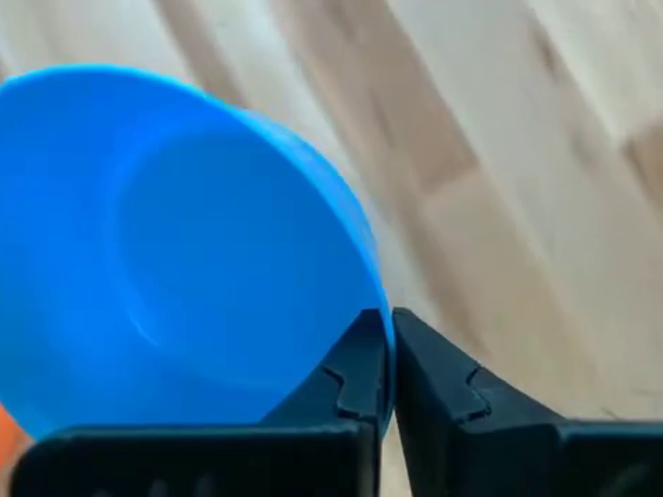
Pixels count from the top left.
The depth at the sharp blue bowl at pixel (141, 249) is 13.4 centimetres.
The direct distance between the sharp blue bowl at pixel (141, 249) and the surface at (394, 138) works out to 10.3 centimetres.
The actual distance between the surface at (452, 466) and the surface at (2, 360) is close to 11.7 centimetres.
Measured from the camera, the surface at (52, 399) is 12.2 centimetres away.
Checking the surface at (394, 138) against the surface at (143, 275), the farther from the camera turns out to be the surface at (394, 138).
The depth offset of the surface at (388, 222) relative to the surface at (452, 466) is 12.2 centimetres.
The vector from the surface at (388, 222) to the surface at (3, 302) has a length of 12.8 centimetres.
The segment joining the surface at (143, 275) and the surface at (52, 399) has a length of 4.0 centimetres.
